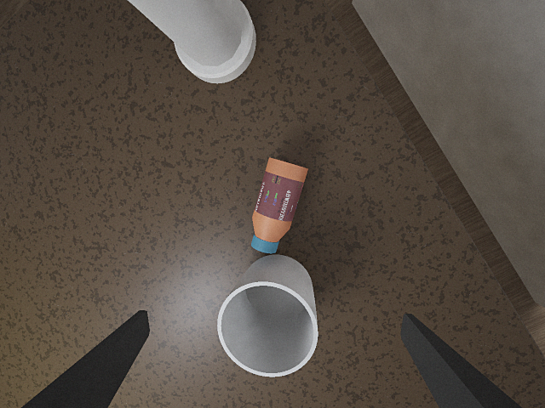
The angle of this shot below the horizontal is 80 deg.
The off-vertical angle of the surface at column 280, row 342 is 2 deg.
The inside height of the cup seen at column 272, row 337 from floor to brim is 8.4 cm.
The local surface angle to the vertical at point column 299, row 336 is 2 deg.
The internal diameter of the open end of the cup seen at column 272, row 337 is 8.6 cm.
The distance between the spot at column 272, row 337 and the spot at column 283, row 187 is 17.2 cm.
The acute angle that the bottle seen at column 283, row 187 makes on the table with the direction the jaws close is 74 deg.
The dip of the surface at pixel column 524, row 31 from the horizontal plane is 90 deg.
